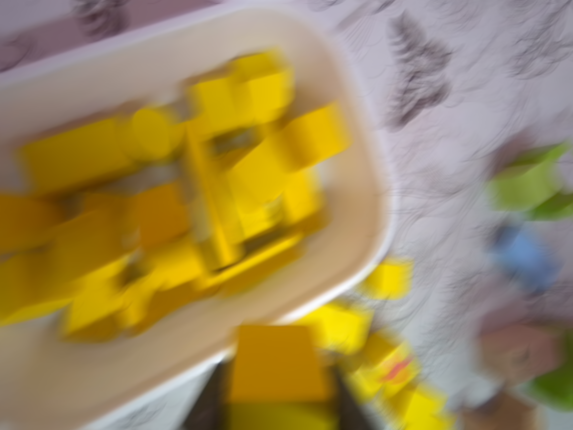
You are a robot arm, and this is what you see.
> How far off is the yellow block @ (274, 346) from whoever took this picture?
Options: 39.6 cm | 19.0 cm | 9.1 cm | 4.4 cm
9.1 cm
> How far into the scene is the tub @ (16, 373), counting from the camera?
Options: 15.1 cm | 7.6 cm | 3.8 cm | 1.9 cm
15.1 cm
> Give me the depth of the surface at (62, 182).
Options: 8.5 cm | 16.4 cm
16.4 cm
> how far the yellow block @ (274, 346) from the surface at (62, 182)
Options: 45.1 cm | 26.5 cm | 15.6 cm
15.6 cm
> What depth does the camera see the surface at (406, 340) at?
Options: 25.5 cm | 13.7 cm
25.5 cm
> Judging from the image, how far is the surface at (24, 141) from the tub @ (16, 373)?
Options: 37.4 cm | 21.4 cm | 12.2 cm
12.2 cm
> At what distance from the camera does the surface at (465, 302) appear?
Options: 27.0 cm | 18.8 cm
27.0 cm
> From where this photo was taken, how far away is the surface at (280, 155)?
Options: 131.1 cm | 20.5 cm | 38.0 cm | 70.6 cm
20.5 cm
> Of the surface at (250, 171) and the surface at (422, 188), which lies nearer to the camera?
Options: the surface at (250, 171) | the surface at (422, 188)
the surface at (250, 171)
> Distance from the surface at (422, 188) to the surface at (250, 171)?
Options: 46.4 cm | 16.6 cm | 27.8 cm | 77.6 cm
16.6 cm
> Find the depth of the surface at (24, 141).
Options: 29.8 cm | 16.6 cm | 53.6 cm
16.6 cm
